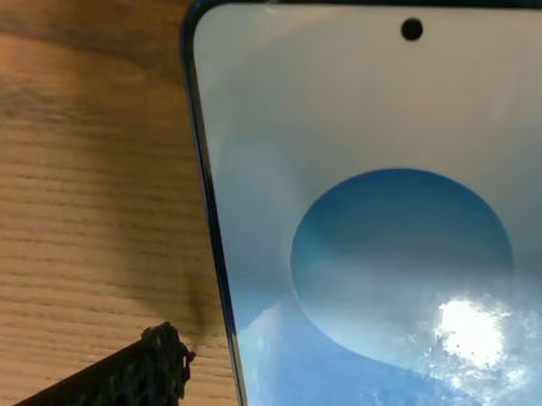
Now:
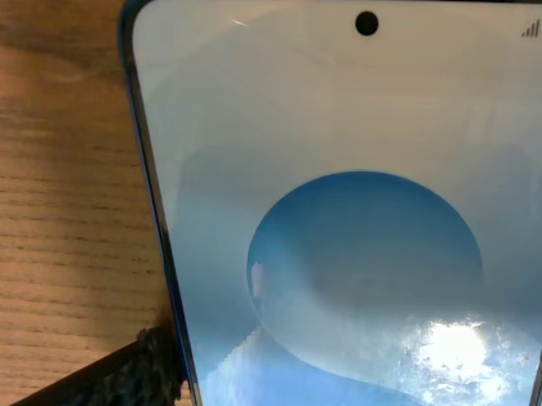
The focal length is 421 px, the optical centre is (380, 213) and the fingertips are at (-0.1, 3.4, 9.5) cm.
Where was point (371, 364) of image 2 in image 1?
[402, 349]
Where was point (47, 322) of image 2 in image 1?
[104, 302]
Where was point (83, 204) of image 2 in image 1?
[140, 194]
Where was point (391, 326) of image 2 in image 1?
[422, 313]
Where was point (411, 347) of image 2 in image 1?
[442, 334]
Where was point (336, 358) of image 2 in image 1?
[368, 342]
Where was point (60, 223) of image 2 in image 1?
[119, 212]
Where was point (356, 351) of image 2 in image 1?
[388, 335]
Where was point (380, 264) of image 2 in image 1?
[413, 255]
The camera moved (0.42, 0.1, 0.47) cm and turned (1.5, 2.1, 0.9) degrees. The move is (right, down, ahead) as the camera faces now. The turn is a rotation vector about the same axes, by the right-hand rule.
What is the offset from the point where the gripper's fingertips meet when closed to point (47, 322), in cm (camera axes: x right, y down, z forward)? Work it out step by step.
Same point in image 1: (104, 302)
Lens distortion: small
Corrected for the turn = (104, 302) rotated by (-1.5, -2.1, -0.9) degrees = (81, 321)
Disparity in x = 81 - 47 = 34 px
Pixels from centre = 81 - 380 = -299 px
Depth = (focal length * move right - pixels from centre * move ahead) / disparity = (421 * 0.42 - (-299) * 0.47) / 34 = (176.82 - (-140.53)) / 34 = 317.35 / 34 = 9.3 cm
Right of the camera = (x - centre x) * depth / focal length = (47 - 380) * 9.3 / 421 = -7.4 cm
Down from the camera = (y - centre y) * depth / focal length = (322 - 213) * 9.3 / 421 = 2.4 cm
From the fingertips = (right, down, depth) - fingertips = (-7.4, 2.4, 9.3) - (-0.1, 3.4, 9.5) = (-7.3, -1.0, -0.2) cm
Would the fingertips close on that exact spot? no
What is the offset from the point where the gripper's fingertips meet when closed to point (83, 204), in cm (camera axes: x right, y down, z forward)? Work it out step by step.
Same point in image 1: (140, 194)
Lens distortion: small
Corrected for the turn = (140, 194) rotated by (-1.5, -2.1, -0.9) degrees = (119, 209)
Disparity in x = 119 - 83 = 36 px
Pixels from centre = 119 - 380 = -261 px
Depth = (focal length * move right - pixels from centre * move ahead) / disparity = (421 * 0.42 - (-261) * 0.47) / 36 = (176.82 - (-122.67)) / 36 = 299.49 / 36 = 8.3 cm
Right of the camera = (x - centre x) * depth / focal length = (83 - 380) * 8.3 / 421 = -5.9 cm
Down from the camera = (y - centre y) * depth / focal length = (204 - 213) * 8.3 / 421 = -0.2 cm
From the fingertips = (right, down, depth) - fingertips = (-5.9, -0.2, 8.3) - (-0.1, 3.4, 9.5) = (-5.8, -3.6, -1.2) cm
Would the fingertips close on that exact spot? no
